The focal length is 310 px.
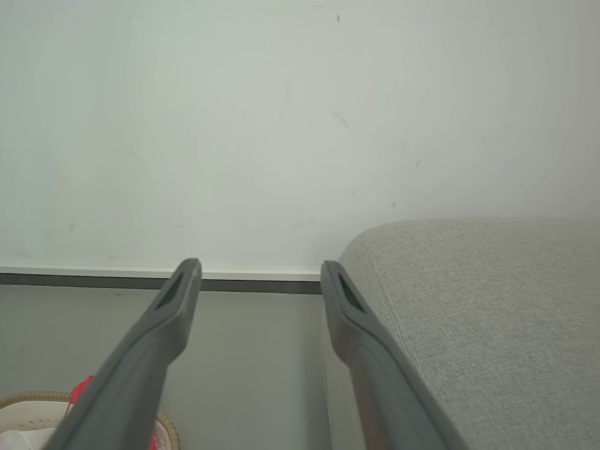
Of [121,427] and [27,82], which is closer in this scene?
[121,427]

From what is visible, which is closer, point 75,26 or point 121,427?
point 121,427

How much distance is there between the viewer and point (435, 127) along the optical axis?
2.032 ft

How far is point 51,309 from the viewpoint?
696mm

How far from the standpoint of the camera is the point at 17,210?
666 mm

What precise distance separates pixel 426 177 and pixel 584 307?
43.8cm

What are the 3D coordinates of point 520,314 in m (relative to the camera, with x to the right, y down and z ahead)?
(0.182, 0.074, 0.261)

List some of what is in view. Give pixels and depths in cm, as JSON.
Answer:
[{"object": "basket", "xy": [16, 415], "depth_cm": 34.8}, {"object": "seat", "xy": [516, 325], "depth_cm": 25.3}]

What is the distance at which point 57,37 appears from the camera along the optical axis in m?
0.52

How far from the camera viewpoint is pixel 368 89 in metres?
0.58

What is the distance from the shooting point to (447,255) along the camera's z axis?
0.35m

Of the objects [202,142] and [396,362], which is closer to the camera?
[396,362]

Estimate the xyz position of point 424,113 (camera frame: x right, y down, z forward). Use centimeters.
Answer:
(22.8, -20.7, 60.7)

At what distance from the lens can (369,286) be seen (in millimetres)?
351

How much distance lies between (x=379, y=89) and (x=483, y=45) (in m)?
0.18

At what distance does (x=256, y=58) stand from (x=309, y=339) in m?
0.58

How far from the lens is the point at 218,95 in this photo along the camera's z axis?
57.6 cm

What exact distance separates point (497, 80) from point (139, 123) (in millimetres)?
675
